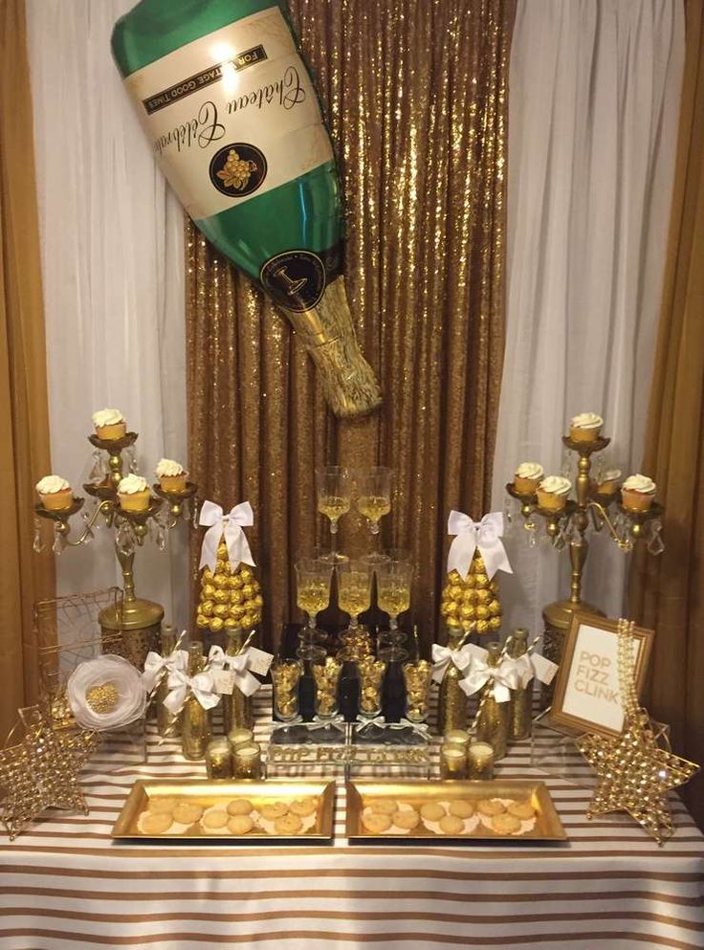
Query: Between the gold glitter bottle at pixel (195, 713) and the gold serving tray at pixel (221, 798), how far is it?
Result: 0.5 feet
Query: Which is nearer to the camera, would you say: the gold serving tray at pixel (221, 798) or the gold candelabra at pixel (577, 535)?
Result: the gold serving tray
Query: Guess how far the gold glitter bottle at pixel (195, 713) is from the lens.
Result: 6.5 feet
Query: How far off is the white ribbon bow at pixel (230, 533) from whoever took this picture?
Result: 6.8 feet
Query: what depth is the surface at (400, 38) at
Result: 7.1 feet
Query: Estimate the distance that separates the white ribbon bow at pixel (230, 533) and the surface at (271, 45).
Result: 2.9 feet
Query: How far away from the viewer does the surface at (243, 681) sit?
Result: 6.7 feet
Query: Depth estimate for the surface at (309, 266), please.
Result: 7.1 feet
